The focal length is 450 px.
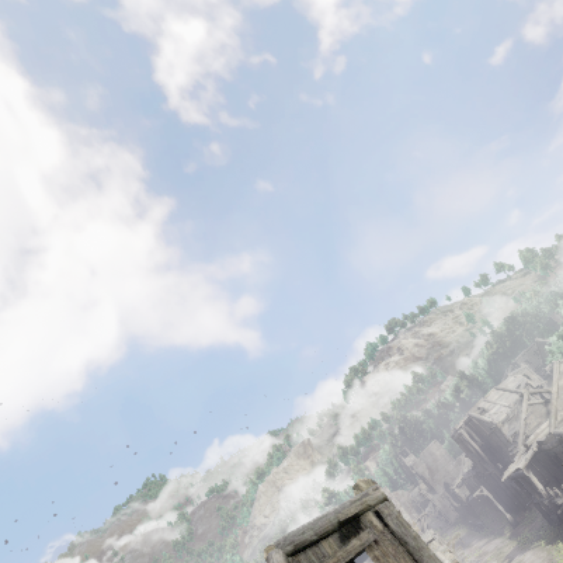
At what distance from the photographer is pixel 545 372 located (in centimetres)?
5986

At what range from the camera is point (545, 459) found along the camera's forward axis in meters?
34.4

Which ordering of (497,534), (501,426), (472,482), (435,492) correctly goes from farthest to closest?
(435,492) > (472,482) > (497,534) > (501,426)

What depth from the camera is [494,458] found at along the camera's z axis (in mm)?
53822

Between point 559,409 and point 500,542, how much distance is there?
23.1 metres

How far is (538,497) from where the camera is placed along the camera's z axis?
113ft

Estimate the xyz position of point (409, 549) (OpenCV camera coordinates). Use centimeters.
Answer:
(247, 508, 856)

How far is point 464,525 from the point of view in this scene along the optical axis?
2641 inches

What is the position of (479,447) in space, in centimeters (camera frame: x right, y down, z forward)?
(2472, 2043, 5473)

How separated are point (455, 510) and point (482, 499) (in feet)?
40.2

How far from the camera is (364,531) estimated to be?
886cm

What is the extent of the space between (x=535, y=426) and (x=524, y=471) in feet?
37.3

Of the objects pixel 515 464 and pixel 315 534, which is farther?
pixel 515 464

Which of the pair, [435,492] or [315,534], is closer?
[315,534]

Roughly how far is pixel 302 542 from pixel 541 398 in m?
55.0

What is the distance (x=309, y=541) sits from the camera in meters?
9.02

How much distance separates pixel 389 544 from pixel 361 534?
1.82 ft

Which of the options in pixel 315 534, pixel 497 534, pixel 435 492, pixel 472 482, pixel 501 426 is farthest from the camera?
pixel 435 492

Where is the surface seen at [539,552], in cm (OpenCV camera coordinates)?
(1864, 1936, 3167)

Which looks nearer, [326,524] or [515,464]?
[326,524]

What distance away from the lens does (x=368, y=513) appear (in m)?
9.06

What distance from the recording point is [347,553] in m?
8.73

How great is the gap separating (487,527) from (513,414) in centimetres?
2076
